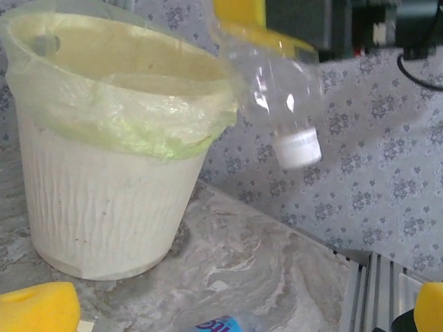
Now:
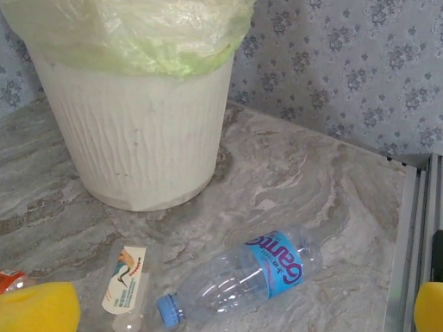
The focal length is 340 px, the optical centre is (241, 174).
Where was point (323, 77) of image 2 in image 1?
[283, 169]
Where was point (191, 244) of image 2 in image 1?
[139, 321]
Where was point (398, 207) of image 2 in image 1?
[341, 301]
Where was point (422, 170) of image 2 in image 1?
[363, 266]
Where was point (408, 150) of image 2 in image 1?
[351, 245]
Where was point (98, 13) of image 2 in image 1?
[103, 97]
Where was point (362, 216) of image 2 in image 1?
[308, 306]
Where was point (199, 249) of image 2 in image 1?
[146, 327]
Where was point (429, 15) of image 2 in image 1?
[375, 134]
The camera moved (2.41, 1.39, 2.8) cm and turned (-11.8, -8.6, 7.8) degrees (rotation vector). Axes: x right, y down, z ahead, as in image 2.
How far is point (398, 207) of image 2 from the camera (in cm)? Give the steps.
Match in image 1: (341, 301)
Lens distortion: small
With the camera's turn undone = (341, 301) rotated by (11.8, 8.6, -7.8) degrees = (405, 213)
Disparity in x = 405 − 398 = 7 px, too small to triangulate
Depth by eye ≈ 56.1 cm
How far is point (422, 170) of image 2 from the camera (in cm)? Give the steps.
Match in image 1: (363, 266)
Lens distortion: small
With the camera's turn undone = (363, 266) rotated by (11.8, 8.6, -7.8) degrees = (427, 176)
Disparity in y = 176 − 170 = 6 px, too small to triangulate
Depth by eye ≈ 66.9 cm
